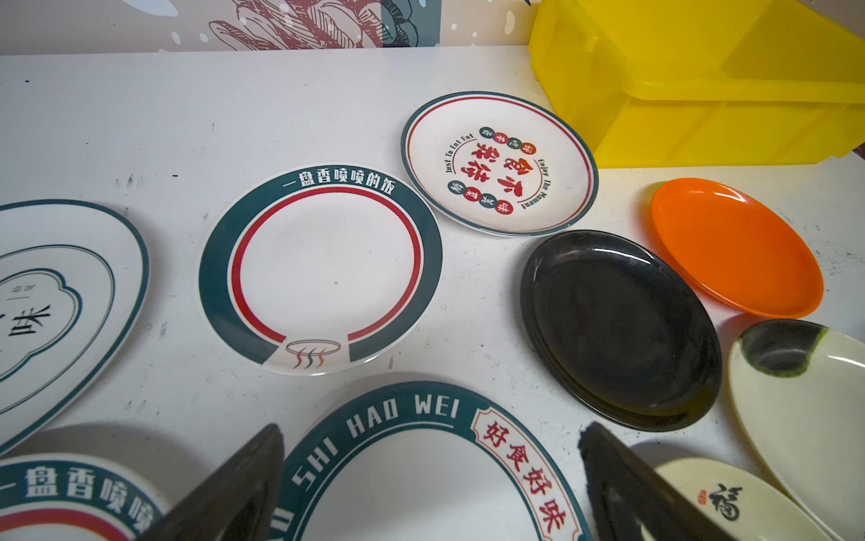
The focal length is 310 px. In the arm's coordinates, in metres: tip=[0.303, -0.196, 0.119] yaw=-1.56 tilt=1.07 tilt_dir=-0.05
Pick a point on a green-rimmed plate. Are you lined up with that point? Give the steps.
Green-rimmed plate: pixel (398, 411)
Where the gripper would land if it went straight down: (408, 462)
Gap right in the picture ≈ -0.008 m
Gap up in the picture ≈ 0.025 m
Picture right, in the arm's axes = (cos(yaw), sin(yaw)) = (cos(-1.56), sin(-1.56)) = (0.011, -1.000)
Picture up, in the arm's axes = (-sin(yaw), cos(yaw)) = (1.000, 0.011)
Move = gap right × picture right + gap up × picture up = -0.008 × (0.011, -1.000) + 0.025 × (1.000, 0.011) = (0.025, 0.008) m
New position = tip + move = (0.303, -0.196) + (0.025, 0.008) = (0.328, -0.188) m
Length of the move = √(0.025² + 0.008²) = 0.026 m
Lined up (within 0.02 m)? 0.026 ≥ 0.02, so no
